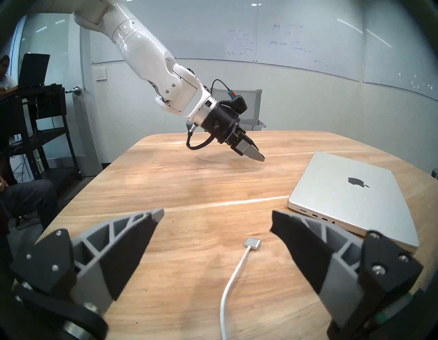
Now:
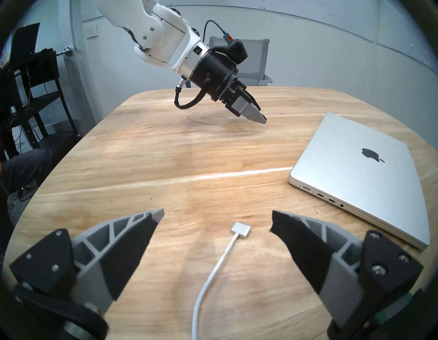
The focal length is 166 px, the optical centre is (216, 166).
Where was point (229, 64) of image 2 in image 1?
[233, 114]
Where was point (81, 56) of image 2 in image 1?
[89, 97]
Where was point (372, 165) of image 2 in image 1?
[358, 190]
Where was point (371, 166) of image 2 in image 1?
[357, 190]
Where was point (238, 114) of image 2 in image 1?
[241, 154]
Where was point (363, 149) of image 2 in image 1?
[349, 178]
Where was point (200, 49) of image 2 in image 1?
[210, 103]
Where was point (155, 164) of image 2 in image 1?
[173, 194]
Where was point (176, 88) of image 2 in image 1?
[189, 132]
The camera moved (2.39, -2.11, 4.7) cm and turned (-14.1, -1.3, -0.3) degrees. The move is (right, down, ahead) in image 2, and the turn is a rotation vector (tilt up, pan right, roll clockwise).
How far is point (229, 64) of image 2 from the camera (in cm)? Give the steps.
Same point in image 1: (233, 114)
Lens distortion: too large to triangulate
Estimated depth: about 29.5 cm
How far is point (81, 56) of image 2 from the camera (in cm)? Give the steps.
Same point in image 1: (89, 97)
Lens distortion: too large to triangulate
Estimated depth: about 132.3 cm
